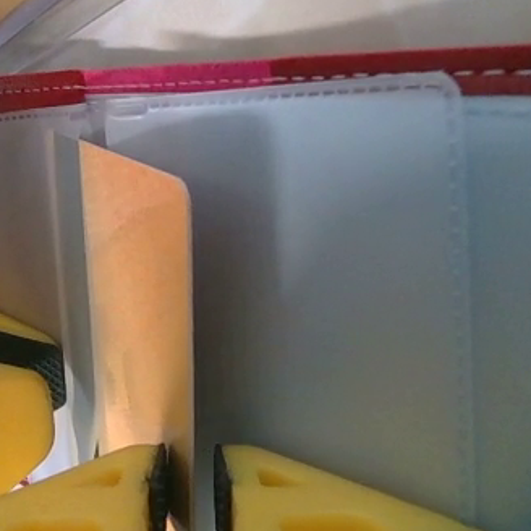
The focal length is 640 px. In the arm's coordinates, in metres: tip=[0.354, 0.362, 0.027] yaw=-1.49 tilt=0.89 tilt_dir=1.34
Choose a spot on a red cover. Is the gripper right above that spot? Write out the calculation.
Red cover: at (399, 65)
Going straight down, the gripper lands at: (192, 475)
Error right in the image ≈ 0.023 m
Error up in the image ≈ 0.057 m
Image right, in the arm's axes = (cos(yaw), sin(yaw)) = (cos(-1.49), sin(-1.49)) = (0.081, -0.997)
Image up, in the arm's axes = (-sin(yaw), cos(yaw)) = (0.997, 0.081)
Move = error right × image right + error up × image up = 0.023 × (0.081, -0.997) + 0.057 × (0.997, 0.081) = (0.059, -0.018) m
Target = tip + move = (0.354, 0.362) + (0.059, -0.018) = (0.413, 0.344) m
Distance to move = √(0.059² + (-0.018)²) = 0.062 m
Lined up (within 0.02 m)? 0.062 ≥ 0.02, so no
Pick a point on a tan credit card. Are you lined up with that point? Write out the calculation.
Tan credit card: at (133, 310)
Going straight down, the gripper lands at: (192, 475)
Error right in the image ≈ -0.012 m
Error up in the image ≈ 0.023 m
Image right, in the arm's axes = (cos(yaw), sin(yaw)) = (cos(-1.49), sin(-1.49)) = (0.081, -0.997)
Image up, in the arm's axes = (-sin(yaw), cos(yaw)) = (0.997, 0.081)
Move = error right × image right + error up × image up = -0.012 × (0.081, -0.997) + 0.023 × (0.997, 0.081) = (0.022, 0.014) m
Target = tip + move = (0.354, 0.362) + (0.022, 0.014) = (0.376, 0.376) m
Distance to move = √(0.022² + 0.014²) = 0.026 m
Lined up (within 0.02 m)? 0.026 ≥ 0.02, so no
